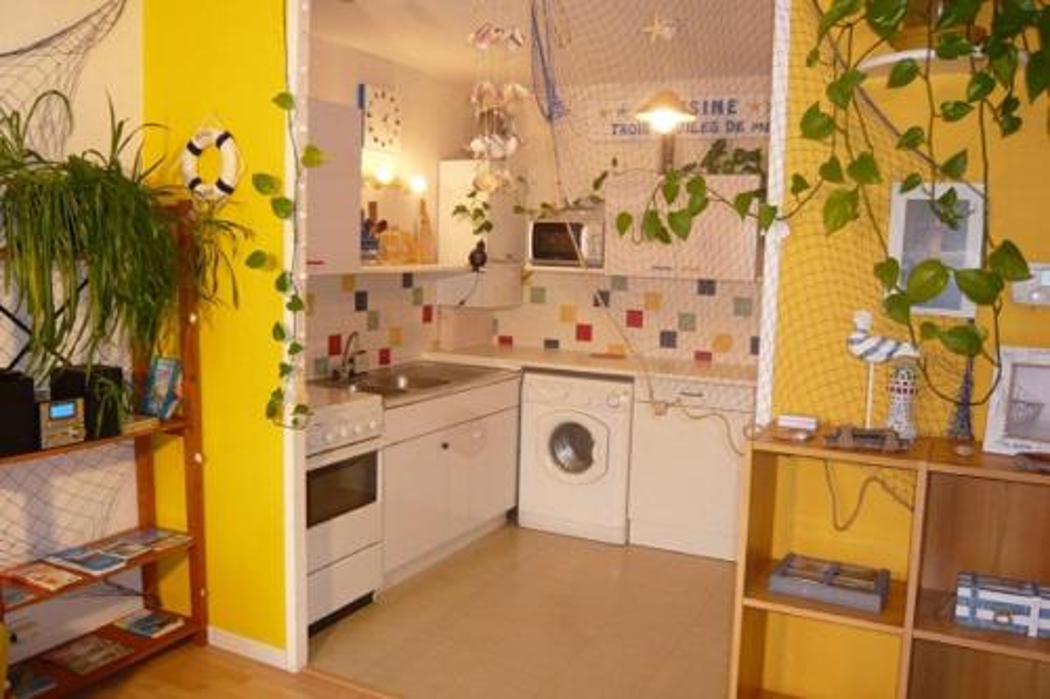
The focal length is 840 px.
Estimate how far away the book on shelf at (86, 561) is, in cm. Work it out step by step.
Edge pixels: (45, 558), (127, 561)
Real size ≈ 24.6 cm
Size in the image = √((127 - 45)² + (561 - 558)²) = 82 px
Depth = focal length × real size / size in the image = 840 × 24.6 / 82 = 252.0 cm
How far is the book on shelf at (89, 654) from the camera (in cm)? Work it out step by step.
Edge pixels: (47, 657), (133, 649)
Real size ≈ 26.8 cm
Size in the image = √((133 - 47)² + (657 - 649)²) = 86 px
Depth = focal length × real size / size in the image = 840 × 26.8 / 86 = 261.8 cm
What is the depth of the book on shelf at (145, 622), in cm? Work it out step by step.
Edge pixels: (115, 622), (182, 626)
Real size ≈ 22.5 cm
Size in the image = √((182 - 115)² + (626 - 622)²) = 67 px
Depth = focal length × real size / size in the image = 840 × 22.5 / 67 = 282.1 cm
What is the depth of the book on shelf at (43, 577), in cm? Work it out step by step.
Edge pixels: (4, 572), (81, 580)
Real size ≈ 22.0 cm
Size in the image = √((81 - 4)² + (580 - 572)²) = 77 px
Depth = focal length × real size / size in the image = 840 × 22.0 / 77 = 240.0 cm
